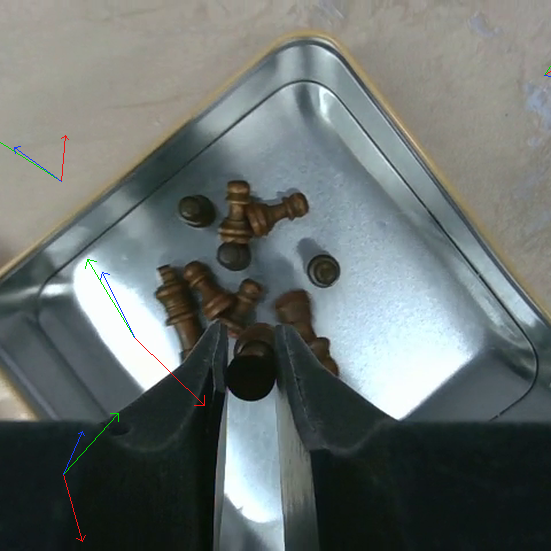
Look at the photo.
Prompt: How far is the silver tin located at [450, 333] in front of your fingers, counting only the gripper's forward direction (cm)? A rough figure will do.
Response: About 4 cm

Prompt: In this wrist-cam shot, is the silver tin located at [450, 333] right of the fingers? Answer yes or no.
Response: Yes

